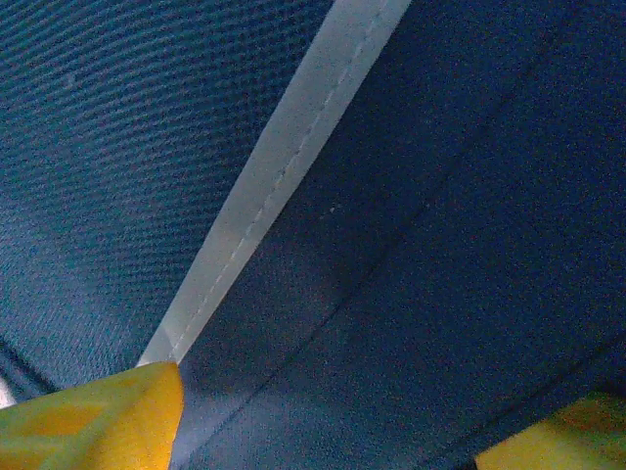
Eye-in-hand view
point column 184, row 420 camera distance:
116 mm
closer to camera (point column 321, row 78 vs point column 91, row 82):
point column 321, row 78
point column 301, row 432 z-depth:
97 mm
point column 157, row 411 depth estimate:
81 mm
sensor-to-point column 183, row 100 distance:
86 mm
point column 187, row 103 depth:
85 mm
